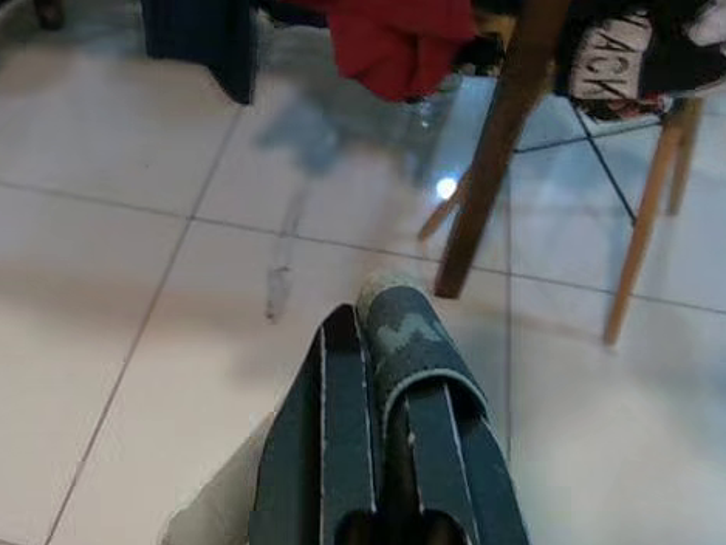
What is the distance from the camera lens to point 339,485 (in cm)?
6.7

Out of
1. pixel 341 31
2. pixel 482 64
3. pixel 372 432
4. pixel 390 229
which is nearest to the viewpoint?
pixel 372 432

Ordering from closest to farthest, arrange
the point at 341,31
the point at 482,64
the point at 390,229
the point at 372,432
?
the point at 372,432 → the point at 341,31 → the point at 482,64 → the point at 390,229

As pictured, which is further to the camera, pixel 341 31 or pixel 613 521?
pixel 613 521

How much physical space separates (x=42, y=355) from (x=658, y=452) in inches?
35.24

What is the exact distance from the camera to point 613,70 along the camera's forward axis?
2.287 ft

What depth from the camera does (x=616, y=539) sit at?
85.1 centimetres

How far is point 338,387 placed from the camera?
0.257ft

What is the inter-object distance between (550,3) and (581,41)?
70 mm

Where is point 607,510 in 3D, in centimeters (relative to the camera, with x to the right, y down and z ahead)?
(32.3, 31.4, 87.4)

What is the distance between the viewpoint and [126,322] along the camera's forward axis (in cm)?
95.4

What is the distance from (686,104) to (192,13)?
645mm

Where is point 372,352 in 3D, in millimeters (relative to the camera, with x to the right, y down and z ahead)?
(1, 11, 86)

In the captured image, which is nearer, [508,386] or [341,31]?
[341,31]

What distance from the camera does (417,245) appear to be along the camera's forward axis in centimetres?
112.8

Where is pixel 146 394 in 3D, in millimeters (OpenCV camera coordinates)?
(-308, 172, 892)

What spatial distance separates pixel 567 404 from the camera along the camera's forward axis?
3.168 ft

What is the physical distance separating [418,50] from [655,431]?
0.68m

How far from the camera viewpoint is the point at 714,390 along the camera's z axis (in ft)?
3.31

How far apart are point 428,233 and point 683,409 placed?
484 mm

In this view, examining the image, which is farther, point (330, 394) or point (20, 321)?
point (20, 321)

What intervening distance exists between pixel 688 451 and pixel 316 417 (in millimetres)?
1011

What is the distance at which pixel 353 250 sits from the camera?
110.4 centimetres
